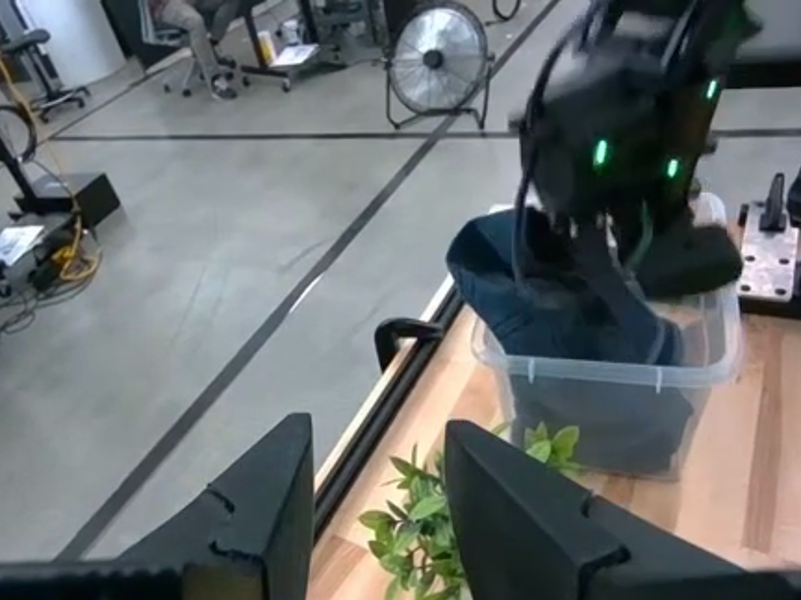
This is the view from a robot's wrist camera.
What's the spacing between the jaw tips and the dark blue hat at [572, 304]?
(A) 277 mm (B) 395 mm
(B) 395 mm
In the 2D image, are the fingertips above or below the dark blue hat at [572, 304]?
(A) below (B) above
(A) below
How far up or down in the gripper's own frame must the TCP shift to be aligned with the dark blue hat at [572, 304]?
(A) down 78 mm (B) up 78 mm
(A) down 78 mm
